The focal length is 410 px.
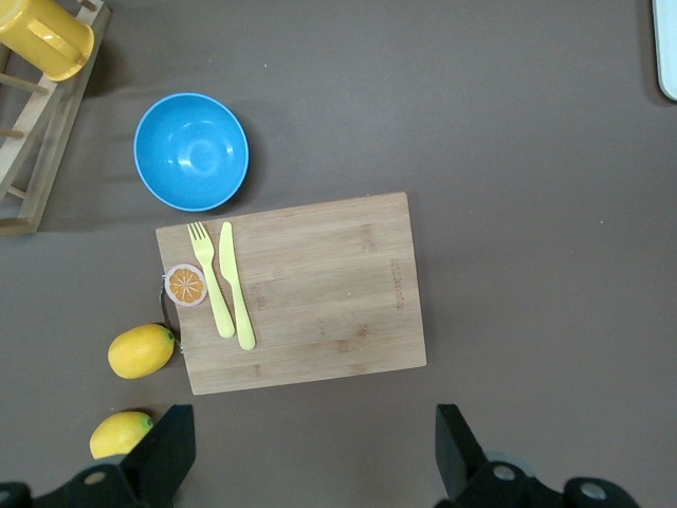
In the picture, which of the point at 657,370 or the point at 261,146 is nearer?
the point at 261,146

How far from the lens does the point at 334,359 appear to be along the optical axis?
564 mm

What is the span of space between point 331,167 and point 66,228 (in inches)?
14.47

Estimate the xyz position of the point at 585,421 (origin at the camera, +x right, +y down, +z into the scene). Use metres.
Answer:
(0.352, 0.235, 0.586)

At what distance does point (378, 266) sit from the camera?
1.774ft

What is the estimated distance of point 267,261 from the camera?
0.540 metres

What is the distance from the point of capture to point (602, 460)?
59.6 centimetres

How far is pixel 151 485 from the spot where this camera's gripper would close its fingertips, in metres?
0.065

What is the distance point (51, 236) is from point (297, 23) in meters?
0.431

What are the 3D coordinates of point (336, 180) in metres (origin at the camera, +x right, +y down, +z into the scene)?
(-0.006, -0.102, 0.535)

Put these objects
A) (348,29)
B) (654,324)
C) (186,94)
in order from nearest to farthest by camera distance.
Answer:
(186,94) < (348,29) < (654,324)

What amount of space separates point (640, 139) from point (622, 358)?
297 mm

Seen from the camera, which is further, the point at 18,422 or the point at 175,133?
the point at 18,422

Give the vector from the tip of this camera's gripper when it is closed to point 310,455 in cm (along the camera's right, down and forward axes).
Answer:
(-3.6, 22.7, 43.6)

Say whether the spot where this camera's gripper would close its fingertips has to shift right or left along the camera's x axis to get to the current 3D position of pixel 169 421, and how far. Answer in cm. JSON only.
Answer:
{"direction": "left", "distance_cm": 4.7}

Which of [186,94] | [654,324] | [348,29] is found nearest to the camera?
[186,94]

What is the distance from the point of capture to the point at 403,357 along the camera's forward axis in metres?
0.563

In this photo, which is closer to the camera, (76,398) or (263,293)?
(263,293)

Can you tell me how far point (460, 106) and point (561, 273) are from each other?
261mm

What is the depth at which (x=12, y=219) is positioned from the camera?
0.514 m

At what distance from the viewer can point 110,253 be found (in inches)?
21.80

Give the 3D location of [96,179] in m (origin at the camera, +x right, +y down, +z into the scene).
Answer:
(-0.324, -0.105, 0.538)

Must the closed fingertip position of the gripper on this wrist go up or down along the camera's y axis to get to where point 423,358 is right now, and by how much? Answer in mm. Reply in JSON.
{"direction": "down", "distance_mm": 75}

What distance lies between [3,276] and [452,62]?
2.178ft

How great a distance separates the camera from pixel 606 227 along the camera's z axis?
54.1cm

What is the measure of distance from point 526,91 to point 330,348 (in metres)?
0.419

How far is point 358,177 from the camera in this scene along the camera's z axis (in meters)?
0.534
